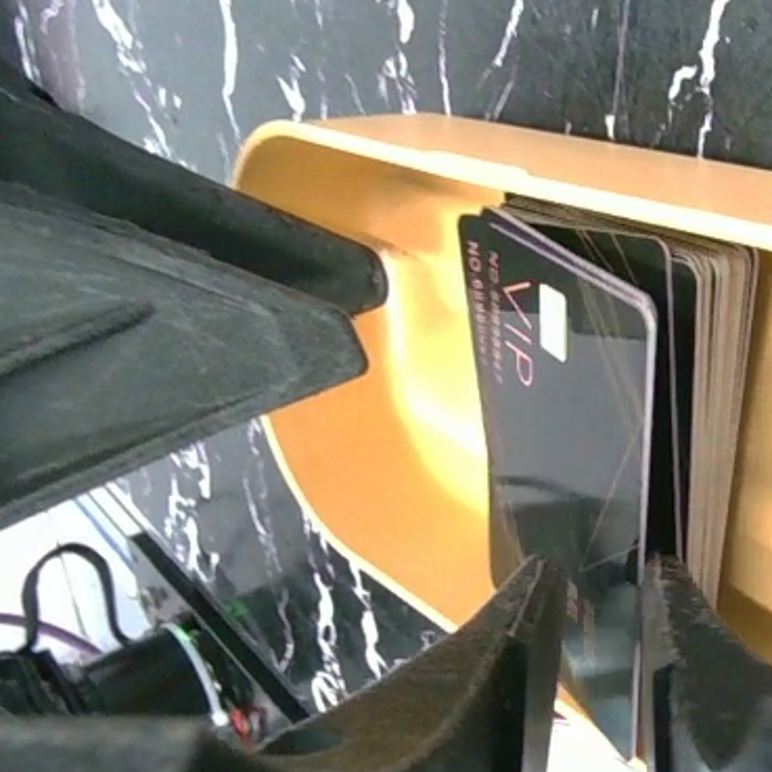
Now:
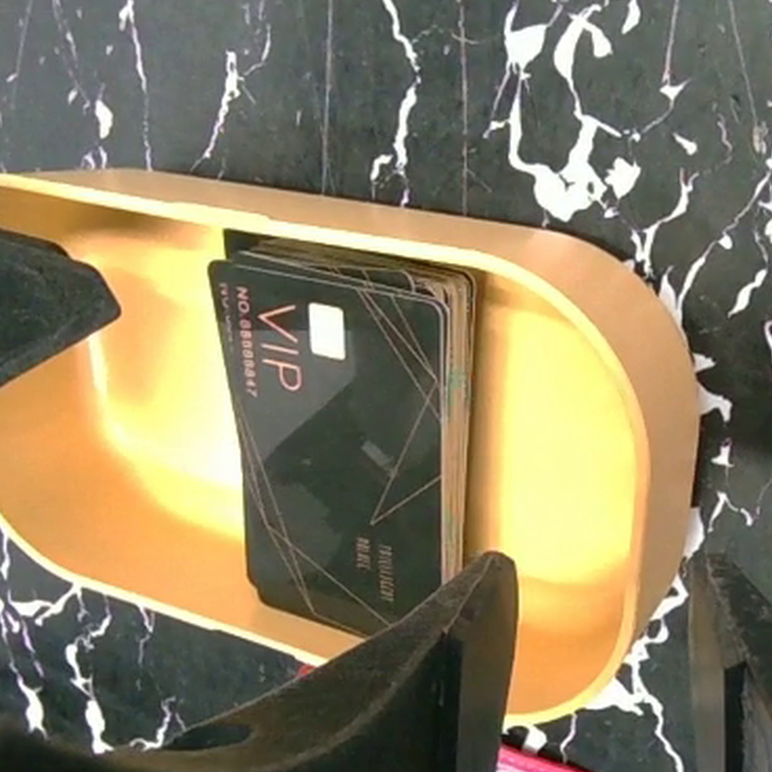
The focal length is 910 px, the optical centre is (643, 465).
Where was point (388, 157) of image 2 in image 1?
[691, 70]
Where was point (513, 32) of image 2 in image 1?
out of view
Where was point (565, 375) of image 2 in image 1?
out of view
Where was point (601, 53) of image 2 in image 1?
out of view
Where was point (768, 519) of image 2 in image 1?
out of view
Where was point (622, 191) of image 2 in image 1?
out of view
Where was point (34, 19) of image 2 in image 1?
out of view
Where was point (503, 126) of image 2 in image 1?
out of view
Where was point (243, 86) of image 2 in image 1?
out of view
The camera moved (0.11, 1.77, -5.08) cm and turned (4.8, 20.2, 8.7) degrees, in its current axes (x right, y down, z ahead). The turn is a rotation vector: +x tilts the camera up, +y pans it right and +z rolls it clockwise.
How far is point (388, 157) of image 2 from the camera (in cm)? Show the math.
Match in image 1: (691, 70)
Lens distortion: small
Corrected for the turn = (691, 70) rotated by (-4.8, -20.2, -8.7) degrees = (309, 161)
Shift in x = 309 - 388 = -79 px
Pixels from centre = 309 - 643 = -334 px
Depth = (focal length * move right - pixels from centre * move ahead) / shift = (910 * 0.11 - (-334) * (-5.08)) / (-79) = (100.1 - 1696.72) / (-79) = -1596.62 / (-79) = 20.2 cm
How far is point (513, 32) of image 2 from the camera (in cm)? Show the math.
Match in image 1: out of view, so can't triangulate
Estimated depth ≈ 18.8 cm
